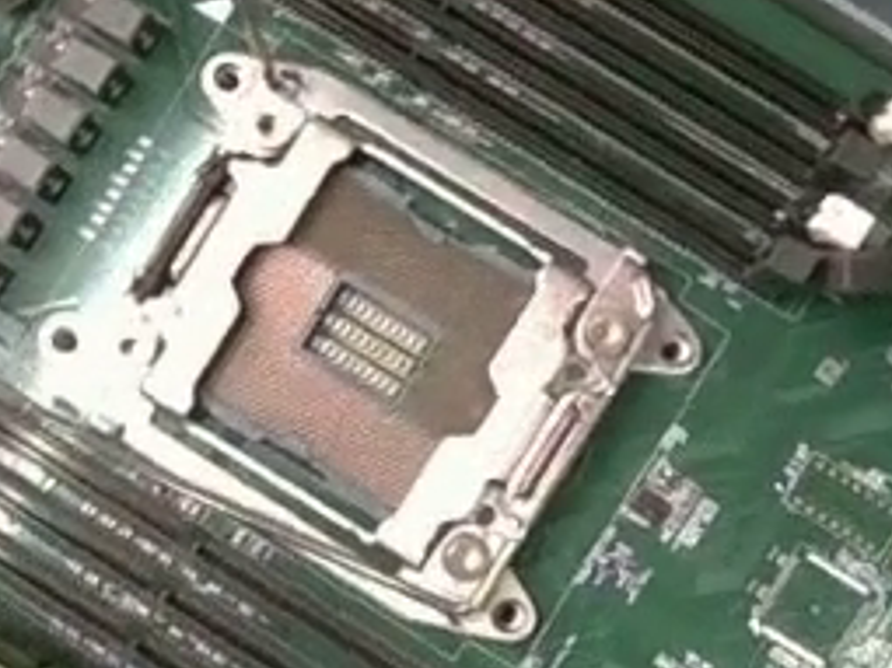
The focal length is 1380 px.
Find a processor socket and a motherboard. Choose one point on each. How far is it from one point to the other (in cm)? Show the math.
Processor socket: at (372, 347), depth ≈ 24.7 cm
Motherboard: at (131, 456), depth ≈ 24.9 cm
Gap across the image ≈ 4.8 cm
Depth gap = 24.9 - 24.7 = 0.2 cm
Distance = sqrt(gap across the image^2 + depth gap^2) = sqrt(4.8^2 + 0.2^2) = 4.8 cm
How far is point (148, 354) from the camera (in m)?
0.24
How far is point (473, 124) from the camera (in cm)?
24.8
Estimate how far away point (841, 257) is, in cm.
22.4
